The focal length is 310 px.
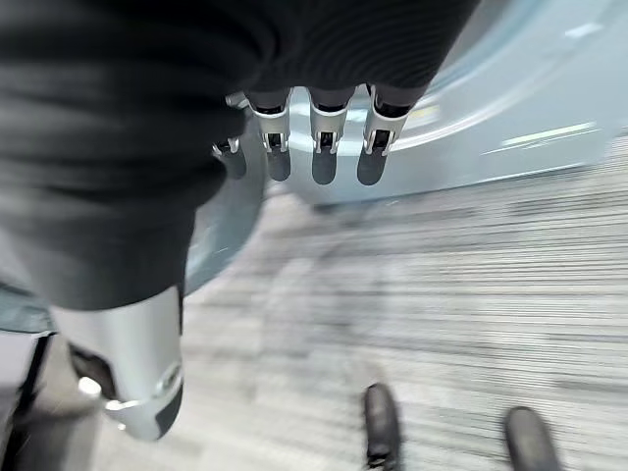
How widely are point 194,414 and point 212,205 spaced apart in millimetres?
644

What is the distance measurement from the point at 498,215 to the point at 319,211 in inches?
14.09

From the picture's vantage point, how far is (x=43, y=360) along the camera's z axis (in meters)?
1.064

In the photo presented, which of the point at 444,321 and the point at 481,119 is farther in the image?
the point at 444,321

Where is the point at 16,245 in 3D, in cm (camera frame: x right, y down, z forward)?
(-4.5, -0.1, 4.9)

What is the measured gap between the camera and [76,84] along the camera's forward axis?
4.1cm

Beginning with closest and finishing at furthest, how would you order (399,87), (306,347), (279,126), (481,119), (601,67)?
(399,87), (279,126), (601,67), (481,119), (306,347)

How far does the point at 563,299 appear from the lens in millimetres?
482

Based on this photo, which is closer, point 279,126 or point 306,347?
point 279,126

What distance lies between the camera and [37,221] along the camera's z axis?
0.047 metres

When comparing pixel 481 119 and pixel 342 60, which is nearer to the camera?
pixel 342 60

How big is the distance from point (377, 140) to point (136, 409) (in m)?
0.141

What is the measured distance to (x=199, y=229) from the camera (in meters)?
0.291

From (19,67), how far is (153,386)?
0.072 metres

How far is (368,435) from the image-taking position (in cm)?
49.4

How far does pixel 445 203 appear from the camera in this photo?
597 millimetres

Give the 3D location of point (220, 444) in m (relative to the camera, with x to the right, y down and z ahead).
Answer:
(-0.169, 0.424, 0.673)

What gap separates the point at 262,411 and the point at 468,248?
522 mm

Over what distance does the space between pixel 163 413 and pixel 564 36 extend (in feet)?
1.339

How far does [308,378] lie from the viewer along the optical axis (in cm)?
62.0

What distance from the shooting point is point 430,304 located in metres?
0.558

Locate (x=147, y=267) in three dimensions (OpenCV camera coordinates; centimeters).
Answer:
(-2.9, 0.3, 6.0)

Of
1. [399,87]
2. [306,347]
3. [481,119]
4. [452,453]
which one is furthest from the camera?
[306,347]
